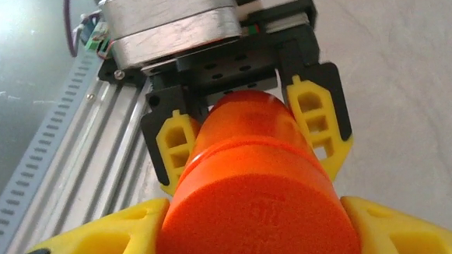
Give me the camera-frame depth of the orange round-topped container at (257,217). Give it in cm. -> It's about 6.7 cm away.
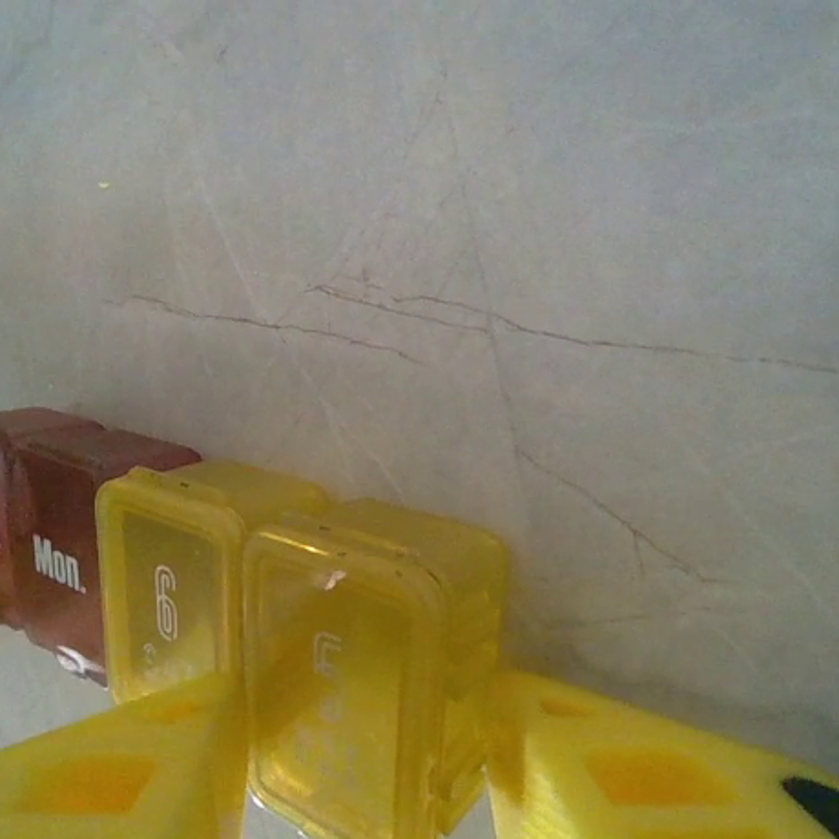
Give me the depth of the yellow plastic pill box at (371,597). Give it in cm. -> It's about 8.0 cm away.
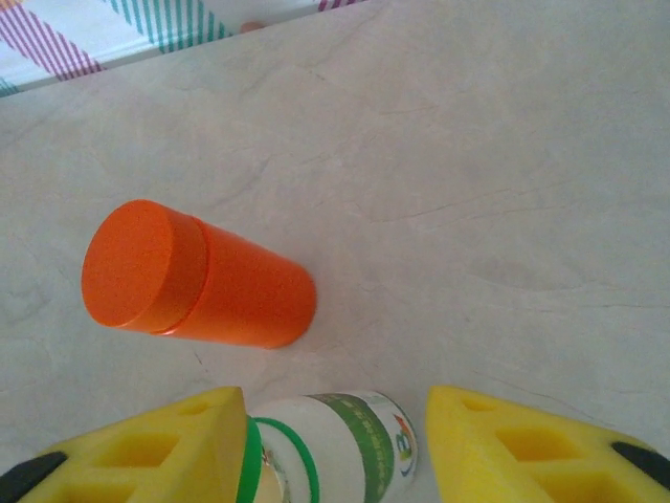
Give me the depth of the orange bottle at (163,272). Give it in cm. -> It's about 14.4 cm away.
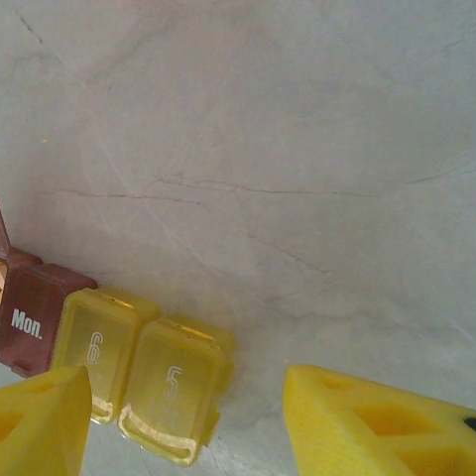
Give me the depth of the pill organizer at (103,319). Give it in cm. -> It's about 12.7 cm away.
